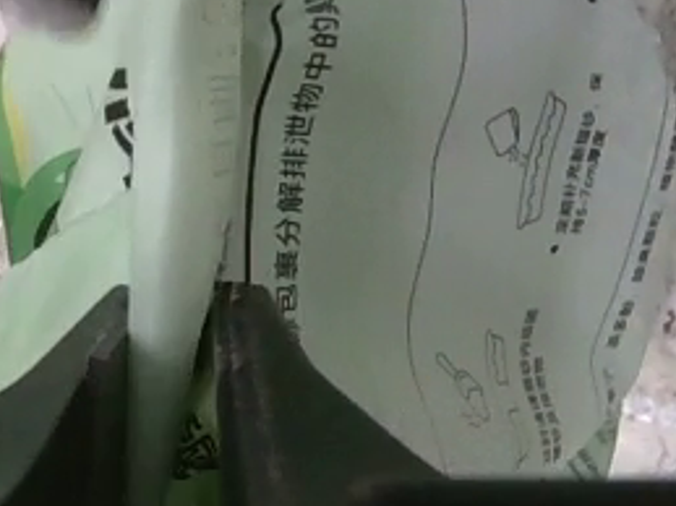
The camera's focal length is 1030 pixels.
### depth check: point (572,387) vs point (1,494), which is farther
Point (572,387)

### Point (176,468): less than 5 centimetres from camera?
No

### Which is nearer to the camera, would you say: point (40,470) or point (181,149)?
Point (40,470)

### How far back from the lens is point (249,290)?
13.8 centimetres

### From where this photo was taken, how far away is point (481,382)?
17.9 centimetres

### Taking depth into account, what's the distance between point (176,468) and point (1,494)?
4.5 centimetres

